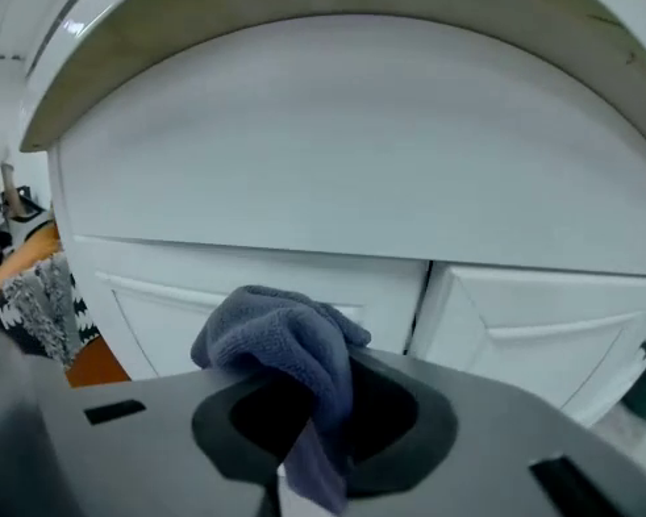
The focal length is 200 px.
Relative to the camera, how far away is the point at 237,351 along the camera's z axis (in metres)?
0.08

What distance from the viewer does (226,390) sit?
2.53 inches

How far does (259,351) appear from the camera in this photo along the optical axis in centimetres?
8.2

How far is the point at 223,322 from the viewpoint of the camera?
95 mm

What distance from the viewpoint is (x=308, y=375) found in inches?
3.27

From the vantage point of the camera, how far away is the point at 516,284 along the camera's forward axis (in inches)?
2.72

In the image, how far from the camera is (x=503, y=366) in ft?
0.27

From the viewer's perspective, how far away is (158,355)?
141mm
